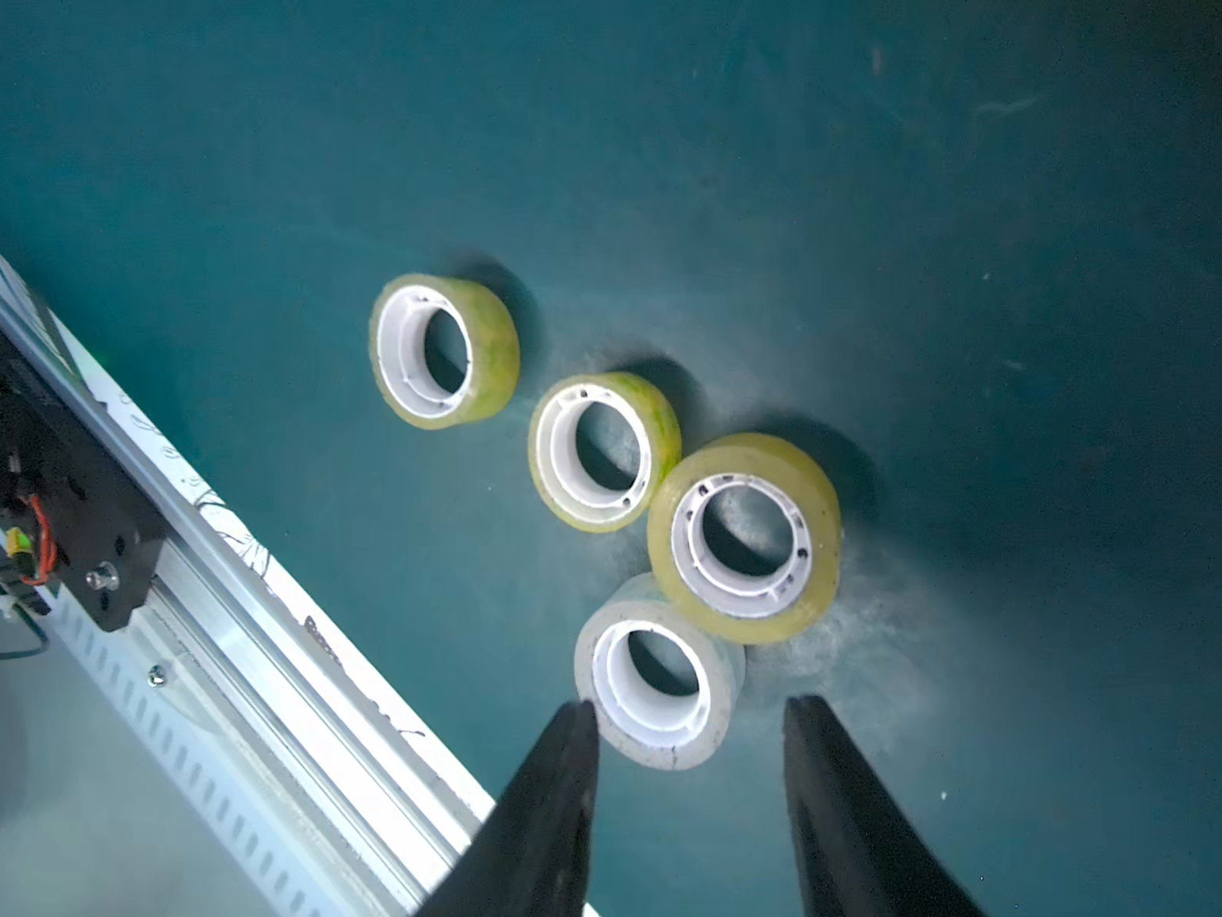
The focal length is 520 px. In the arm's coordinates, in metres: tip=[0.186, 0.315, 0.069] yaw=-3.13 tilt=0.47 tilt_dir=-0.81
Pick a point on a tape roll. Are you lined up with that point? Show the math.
Tape roll: at (433, 405)
Where the gripper would land: (732, 640)
Offset right in the picture ≈ -0.093 m
Offset up in the picture ≈ 0.055 m
Picture right, in the arm's axes = (cos(yaw), sin(yaw)) = (cos(-3.13), sin(-3.13)) = (-1.000, -0.012)
Picture up, in the arm's axes = (-sin(yaw), cos(yaw)) = (0.012, -1.000)
Move = offset right × picture right + offset up × picture up = -0.093 × (-1.000, -0.012) + 0.055 × (0.012, -1.000) = (0.094, -0.054) m
Goal = tip + move = (0.186, 0.315) + (0.094, -0.054) = (0.280, 0.261) m
Distance to move = √(0.094² + (-0.054)²) = 0.108 m
Lined up (within 0.02 m)? 0.108 ≥ 0.02, so no
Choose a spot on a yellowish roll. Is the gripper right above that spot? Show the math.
Yellowish roll: at (749, 609)
Where the gripper would land: (732, 640)
Offset right in the picture ≈ 0.004 m
Offset up in the picture ≈ 0.008 m
Picture right, in the arm's axes = (cos(yaw), sin(yaw)) = (cos(-3.13), sin(-3.13)) = (-1.000, -0.012)
Picture up, in the arm's axes = (-sin(yaw), cos(yaw)) = (0.012, -1.000)
Move = offset right × picture right + offset up × picture up = 0.004 × (-1.000, -0.012) + 0.008 × (0.012, -1.000) = (-0.004, -0.008) m
Goal = tip + move = (0.186, 0.315) + (-0.004, -0.008) = (0.182, 0.307) m
Distance to move = √((-0.004)² + (-0.008)²) = 0.009 m
Lined up (within 0.02 m)? 0.009 < 0.02, so yes
